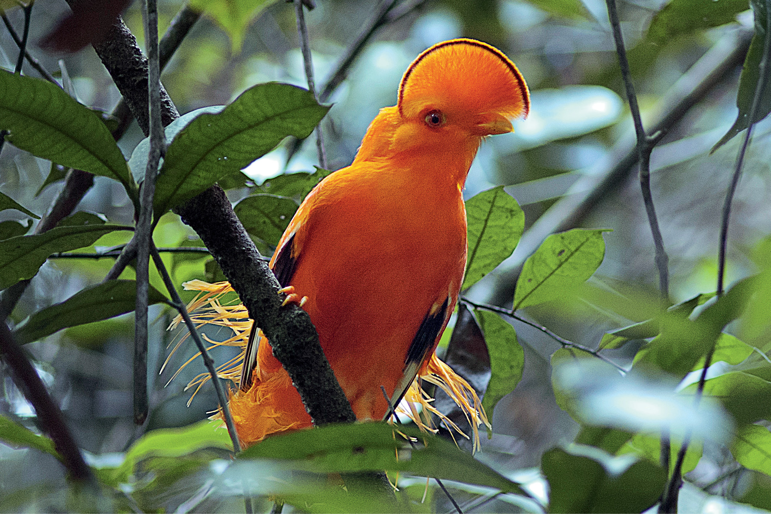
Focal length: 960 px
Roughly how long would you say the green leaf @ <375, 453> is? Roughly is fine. 139 millimeters
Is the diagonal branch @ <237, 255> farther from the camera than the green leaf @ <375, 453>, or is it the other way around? The diagonal branch
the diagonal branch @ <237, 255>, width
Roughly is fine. 24 millimeters
